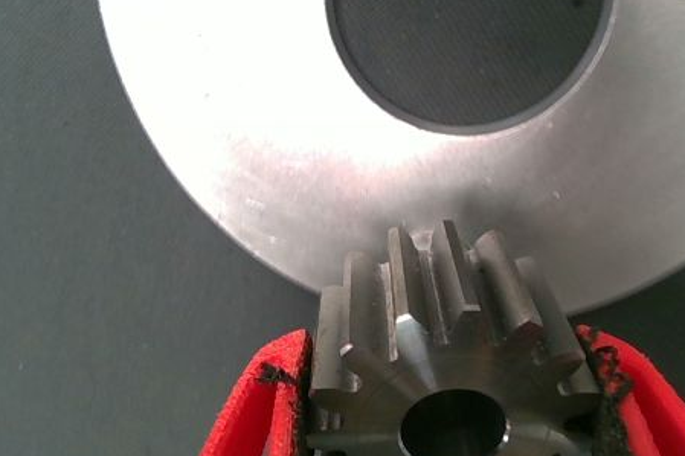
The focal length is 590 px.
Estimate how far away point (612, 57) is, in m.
0.111
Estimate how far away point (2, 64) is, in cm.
12.8
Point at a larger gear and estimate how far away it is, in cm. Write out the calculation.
Pixel: (453, 380)
Edges: (312, 367), (594, 383)
Span in pixels = √((594 − 312)² + (383 − 367)²) = 282 px
Actual span ≈ 3.9 cm
Distance from the camera = focal length × actual span / span in pixels = 590 × 3.9 / 282 = 8.2 cm
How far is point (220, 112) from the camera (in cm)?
11.9
